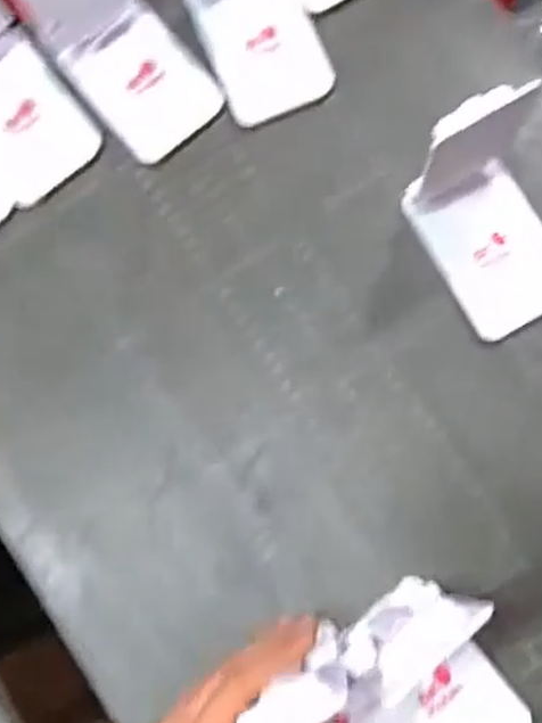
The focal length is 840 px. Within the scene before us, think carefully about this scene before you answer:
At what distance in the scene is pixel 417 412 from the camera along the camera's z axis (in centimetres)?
50.6

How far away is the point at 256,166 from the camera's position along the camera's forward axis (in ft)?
1.779

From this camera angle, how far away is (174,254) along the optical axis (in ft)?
1.761

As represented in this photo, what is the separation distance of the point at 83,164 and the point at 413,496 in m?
0.298

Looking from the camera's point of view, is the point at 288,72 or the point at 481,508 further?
the point at 288,72

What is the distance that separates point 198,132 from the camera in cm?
54.9

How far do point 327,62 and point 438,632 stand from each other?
0.362 m

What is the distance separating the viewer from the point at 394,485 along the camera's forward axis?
1.648 ft

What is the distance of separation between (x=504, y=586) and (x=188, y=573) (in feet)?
0.612

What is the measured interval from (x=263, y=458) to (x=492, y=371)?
149 mm

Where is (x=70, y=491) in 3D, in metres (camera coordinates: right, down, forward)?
(-0.123, 0.080, 0.519)

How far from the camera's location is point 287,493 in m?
0.508

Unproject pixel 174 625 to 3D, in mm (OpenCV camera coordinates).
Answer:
(-56, 155, 491)

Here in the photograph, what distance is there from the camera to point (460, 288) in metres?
0.513

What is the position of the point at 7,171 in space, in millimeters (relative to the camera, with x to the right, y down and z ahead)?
(-170, -122, 556)

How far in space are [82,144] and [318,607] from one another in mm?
329

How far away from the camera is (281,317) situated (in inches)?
20.70

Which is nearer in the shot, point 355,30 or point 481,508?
point 481,508

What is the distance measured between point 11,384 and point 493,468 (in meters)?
0.302

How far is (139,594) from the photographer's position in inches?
19.61
